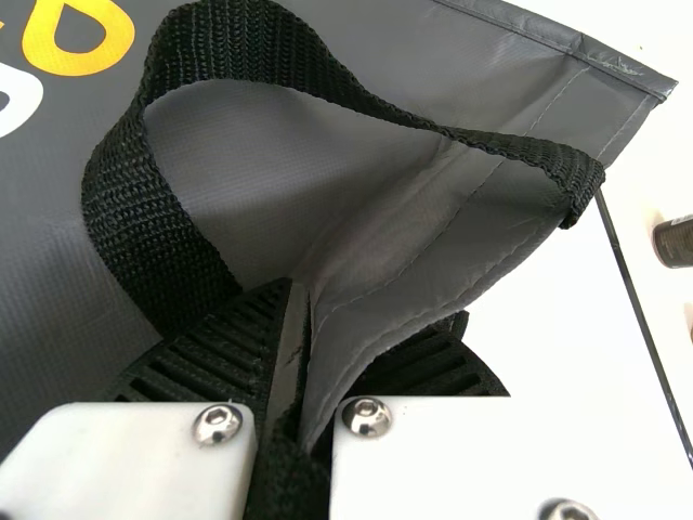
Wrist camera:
camera to point [616, 376] distance pls
Answer in a sentence.
Point [616, 376] sits 44.9 centimetres from the camera.

I want to know how far point [570, 345] is from the camera. Answer in a sentence.
The image puts point [570, 345] at a depth of 42.9 centimetres.

distance from point [643, 269] to point [616, 376]? Answer in a sentence.
Going straight from point [643, 269] to point [616, 376] covers 14.9 centimetres.

Range to point [635, 388]? Answer in a sentence.
Measured from the camera, point [635, 388] is 45.8 centimetres away.

Guess how far point [659, 429] is from the lens. Answer in a sentence.
Looking through the camera, point [659, 429] is about 45.9 centimetres away.

From the camera, how far is point [534, 334]? Answer in a sentence.
The depth of point [534, 334] is 41.0 centimetres.

